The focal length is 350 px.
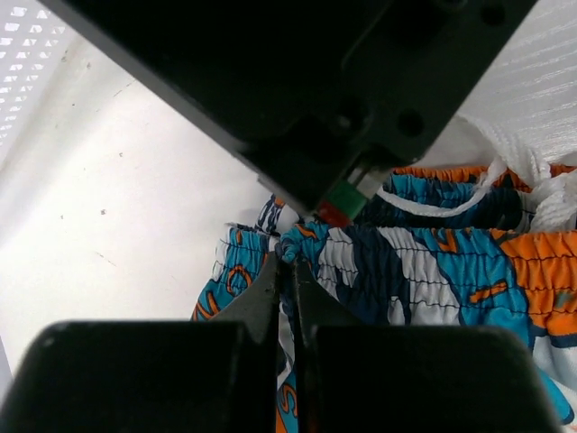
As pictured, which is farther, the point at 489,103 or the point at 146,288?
the point at 146,288

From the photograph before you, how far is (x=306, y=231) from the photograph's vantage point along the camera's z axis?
15.5 centimetres

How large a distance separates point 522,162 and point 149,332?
0.486 ft

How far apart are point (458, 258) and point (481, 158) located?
0.05 metres

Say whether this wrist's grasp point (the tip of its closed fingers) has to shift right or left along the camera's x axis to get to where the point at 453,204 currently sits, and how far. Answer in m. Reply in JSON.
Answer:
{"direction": "right", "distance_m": 0.069}

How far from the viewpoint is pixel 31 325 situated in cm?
33.9

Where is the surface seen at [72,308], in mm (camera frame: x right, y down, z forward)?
(-181, 76, 297)

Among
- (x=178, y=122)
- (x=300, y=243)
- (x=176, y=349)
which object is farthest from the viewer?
(x=178, y=122)

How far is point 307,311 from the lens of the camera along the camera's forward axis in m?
0.09

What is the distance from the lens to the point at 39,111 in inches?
10.18

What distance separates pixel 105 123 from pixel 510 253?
244 mm

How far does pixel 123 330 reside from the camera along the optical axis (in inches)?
1.48

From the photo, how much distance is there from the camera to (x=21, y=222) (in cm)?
31.3

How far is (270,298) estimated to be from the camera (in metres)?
0.10

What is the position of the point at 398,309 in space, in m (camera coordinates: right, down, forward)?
(0.040, 0.034, 0.133)

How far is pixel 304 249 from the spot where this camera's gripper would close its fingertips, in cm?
0.8

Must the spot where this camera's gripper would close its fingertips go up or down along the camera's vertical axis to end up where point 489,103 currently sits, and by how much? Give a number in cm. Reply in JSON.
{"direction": "up", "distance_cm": 6.1}

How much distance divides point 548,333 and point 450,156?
0.08m

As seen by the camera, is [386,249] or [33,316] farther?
[33,316]

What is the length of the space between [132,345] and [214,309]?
139mm

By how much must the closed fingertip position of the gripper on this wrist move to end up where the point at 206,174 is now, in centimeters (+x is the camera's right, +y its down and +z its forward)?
(-4.7, -4.3, 6.0)

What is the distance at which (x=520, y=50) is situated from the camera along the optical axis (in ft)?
0.42

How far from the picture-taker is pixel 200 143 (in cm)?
20.7

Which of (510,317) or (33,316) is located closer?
(510,317)

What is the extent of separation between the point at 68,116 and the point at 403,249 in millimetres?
251

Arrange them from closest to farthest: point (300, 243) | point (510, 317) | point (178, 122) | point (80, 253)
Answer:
point (510, 317)
point (300, 243)
point (178, 122)
point (80, 253)

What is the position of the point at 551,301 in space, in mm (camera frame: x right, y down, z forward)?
(86, 28, 119)
